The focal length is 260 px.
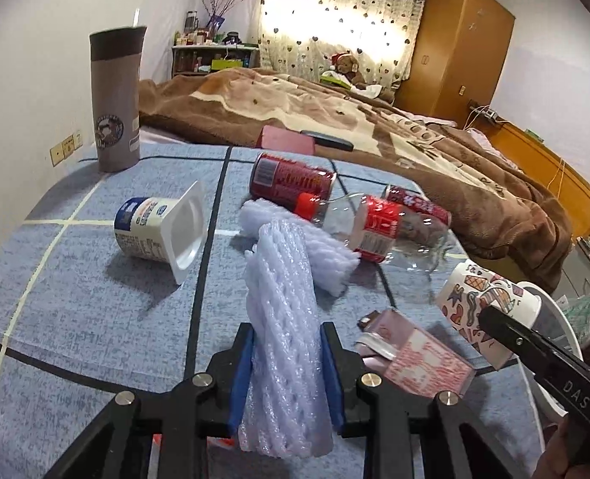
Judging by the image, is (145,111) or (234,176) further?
(145,111)

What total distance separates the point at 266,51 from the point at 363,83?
36.81 inches

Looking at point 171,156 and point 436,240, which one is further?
point 171,156

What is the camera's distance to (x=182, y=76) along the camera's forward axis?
69.1 centimetres

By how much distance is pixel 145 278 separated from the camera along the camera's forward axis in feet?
0.588

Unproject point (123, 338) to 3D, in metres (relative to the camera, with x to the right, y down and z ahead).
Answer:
(-0.115, 0.064, 0.139)

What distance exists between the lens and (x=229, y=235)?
0.237 m

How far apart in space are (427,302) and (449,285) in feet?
0.198

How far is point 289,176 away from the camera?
26.1 cm

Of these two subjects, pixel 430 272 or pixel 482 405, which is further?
pixel 430 272

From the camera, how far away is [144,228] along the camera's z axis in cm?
16.4

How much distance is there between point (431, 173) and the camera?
633 mm

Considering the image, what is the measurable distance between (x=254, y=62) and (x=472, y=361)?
8.008 ft

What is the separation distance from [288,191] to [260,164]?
1.62 inches

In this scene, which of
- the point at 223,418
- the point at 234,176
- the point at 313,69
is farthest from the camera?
the point at 313,69

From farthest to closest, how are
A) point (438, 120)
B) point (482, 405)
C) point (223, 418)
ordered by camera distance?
point (438, 120)
point (482, 405)
point (223, 418)

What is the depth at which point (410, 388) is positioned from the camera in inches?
4.42

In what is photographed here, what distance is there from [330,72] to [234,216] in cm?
245.0

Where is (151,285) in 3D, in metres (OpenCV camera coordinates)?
(-0.109, 0.033, 0.176)

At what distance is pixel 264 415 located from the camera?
0.277 ft

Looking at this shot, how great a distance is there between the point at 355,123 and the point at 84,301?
3.036 feet

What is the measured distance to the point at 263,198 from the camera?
27.6cm

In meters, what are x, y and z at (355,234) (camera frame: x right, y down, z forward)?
(0.053, -0.004, 0.224)
